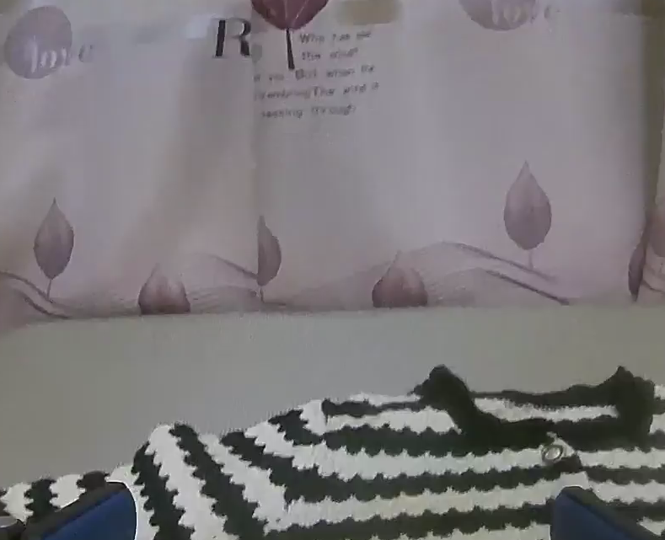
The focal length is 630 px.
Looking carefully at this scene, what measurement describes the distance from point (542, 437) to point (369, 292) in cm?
28.1

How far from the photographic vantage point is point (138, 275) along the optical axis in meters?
0.674

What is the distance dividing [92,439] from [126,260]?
0.252m

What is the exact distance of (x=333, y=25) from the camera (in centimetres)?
52.4

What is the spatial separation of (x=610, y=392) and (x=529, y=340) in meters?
0.124

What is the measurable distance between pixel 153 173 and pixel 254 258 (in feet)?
0.456

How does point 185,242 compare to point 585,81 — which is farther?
point 185,242

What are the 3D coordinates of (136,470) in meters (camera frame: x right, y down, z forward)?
(-0.136, 0.136, 0.403)

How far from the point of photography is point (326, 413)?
18.08 inches

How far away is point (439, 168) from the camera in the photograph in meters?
0.615

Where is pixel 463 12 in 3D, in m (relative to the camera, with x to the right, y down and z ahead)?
(0.124, -0.251, 0.560)

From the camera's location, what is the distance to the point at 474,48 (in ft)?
1.882

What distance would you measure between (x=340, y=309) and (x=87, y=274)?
29.0cm

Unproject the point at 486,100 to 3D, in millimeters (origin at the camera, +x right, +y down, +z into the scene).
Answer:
(151, -170, 594)

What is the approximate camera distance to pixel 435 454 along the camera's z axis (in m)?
0.413

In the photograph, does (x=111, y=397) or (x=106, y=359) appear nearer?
(x=111, y=397)

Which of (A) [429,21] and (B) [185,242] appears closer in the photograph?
(A) [429,21]

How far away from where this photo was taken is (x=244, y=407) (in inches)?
19.74

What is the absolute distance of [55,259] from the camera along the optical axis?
67.5 centimetres

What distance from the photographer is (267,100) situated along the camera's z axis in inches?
21.60

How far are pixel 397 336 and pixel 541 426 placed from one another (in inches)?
7.98
